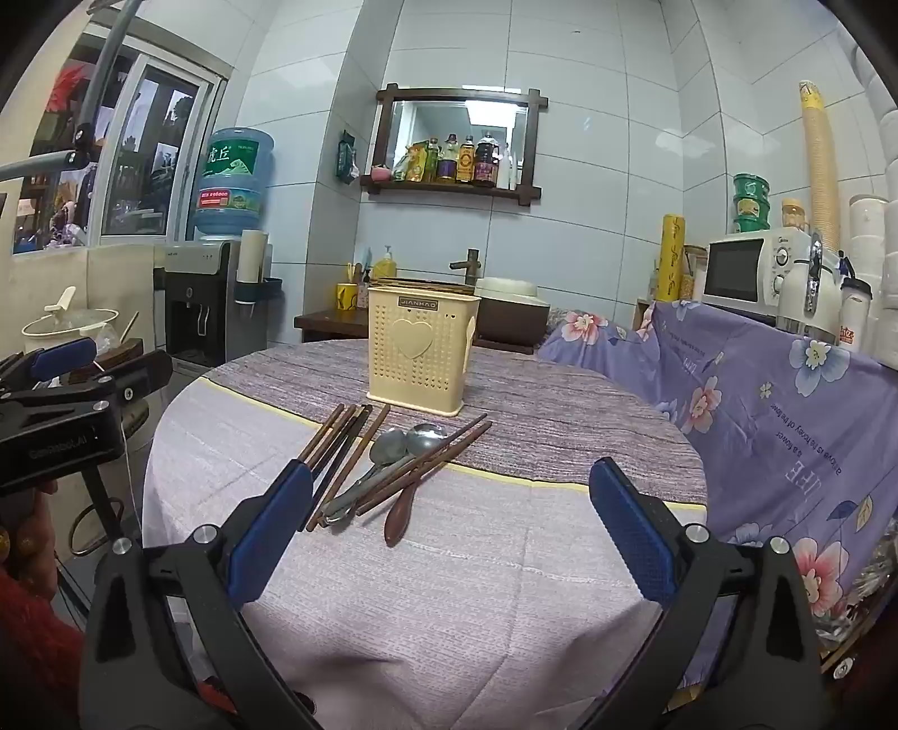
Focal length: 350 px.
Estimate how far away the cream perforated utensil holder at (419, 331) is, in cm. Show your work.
Physical size: about 13.5 cm
Edge pixels: (369, 341), (468, 357)
Size in the image = sqrt((468 - 369)^2 + (357 - 341)^2) = 100 px
Distance = focal length * physical size / size in the image = 350 * 13.5 / 100 = 47.2 cm
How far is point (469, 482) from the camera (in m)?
0.310
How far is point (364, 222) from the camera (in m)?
1.443
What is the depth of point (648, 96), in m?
1.088
